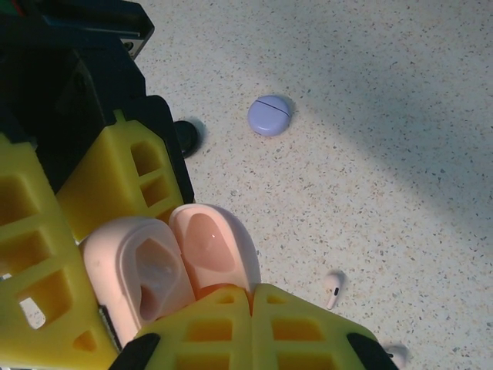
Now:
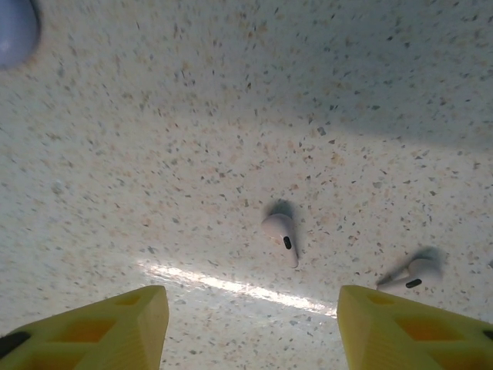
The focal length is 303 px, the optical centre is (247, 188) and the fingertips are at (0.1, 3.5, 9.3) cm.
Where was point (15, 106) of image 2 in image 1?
[245, 148]
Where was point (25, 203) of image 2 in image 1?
[211, 188]
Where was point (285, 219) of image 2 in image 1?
[340, 280]
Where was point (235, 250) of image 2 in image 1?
[302, 281]
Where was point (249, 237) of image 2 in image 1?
[314, 279]
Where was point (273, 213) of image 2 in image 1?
[334, 274]
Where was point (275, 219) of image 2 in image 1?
[335, 276]
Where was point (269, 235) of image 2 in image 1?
[324, 285]
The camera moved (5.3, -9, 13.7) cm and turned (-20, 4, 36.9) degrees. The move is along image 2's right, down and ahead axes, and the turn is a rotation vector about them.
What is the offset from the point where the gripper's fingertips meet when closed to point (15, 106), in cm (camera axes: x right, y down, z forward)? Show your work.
Same point in image 1: (245, 148)
Lens distortion: small
Without the rotation = (245, 148) rotated by (20, -4, -36.9) degrees = (162, 56)
Shift in x = 162 − 15 = 147 px
Pixels from centre = 162 − 247 = -85 px
Depth = (focal length × move right − pixels from centre × move ahead) / shift = (303 × 5.3 − (-85) × 13.7) / 147 = (1605.9 − (-1164.5)) / 147 = 2770.4 / 147 = 18.8 cm
Right of the camera ≈ -14.7 cm
Down from the camera ≈ -5.1 cm
Offset = (right, down, depth) − fingertips = (-14.7, -5.1, 18.8) − (0.1, 3.5, 9.3) = (-14.8, -8.6, 9.5) cm
Is that point where the fingertips would close? no
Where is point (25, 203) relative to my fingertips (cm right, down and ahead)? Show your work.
Same point in image 1: (211, 188)
Lens distortion: small
Without the rotation = (211, 188) rotated by (20, -4, -36.9) degrees = (162, 116)
Shift in x = 162 − 25 = 137 px
Pixels from centre = 162 − 247 = -85 px
Depth = (focal length × move right − pixels from centre × move ahead) / shift = (303 × 5.3 − (-85) × 13.7) / 137 = (1605.9 − (-1164.5)) / 137 = 2770.4 / 137 = 20.2 cm
Right of the camera ≈ -15.1 cm
Down from the camera ≈ 1.1 cm
Offset = (right, down, depth) − fingertips = (-15.1, 1.1, 20.2) − (0.1, 3.5, 9.3) = (-15.2, -2.4, 10.9) cm
Is that point where the fingertips would close? no
